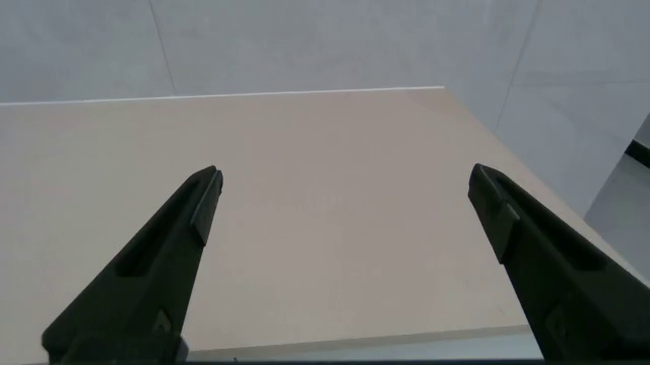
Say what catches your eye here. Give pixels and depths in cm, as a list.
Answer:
- grey tiled wall [304, 41]: 68.9 cm

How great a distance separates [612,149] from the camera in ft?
3.139

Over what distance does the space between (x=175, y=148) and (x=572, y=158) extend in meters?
1.059

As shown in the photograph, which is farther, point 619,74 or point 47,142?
point 619,74

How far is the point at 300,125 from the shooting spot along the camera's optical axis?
59.0 centimetres

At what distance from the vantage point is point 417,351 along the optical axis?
31.7cm

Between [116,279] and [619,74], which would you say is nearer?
[116,279]

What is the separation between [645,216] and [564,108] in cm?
73.0

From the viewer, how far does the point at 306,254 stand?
1.250 ft

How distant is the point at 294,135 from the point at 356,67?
273mm

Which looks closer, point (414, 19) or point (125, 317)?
point (125, 317)

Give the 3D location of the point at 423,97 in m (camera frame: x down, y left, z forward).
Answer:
(-0.172, -0.201, 0.668)

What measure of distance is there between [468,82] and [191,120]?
24.37 inches

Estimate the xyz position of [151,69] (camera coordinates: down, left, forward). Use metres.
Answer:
(-0.241, 0.363, 0.701)

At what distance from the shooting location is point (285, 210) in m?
0.433

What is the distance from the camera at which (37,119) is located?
607 mm

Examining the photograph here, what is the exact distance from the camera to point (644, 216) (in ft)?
3.964

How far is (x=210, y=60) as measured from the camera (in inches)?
27.48
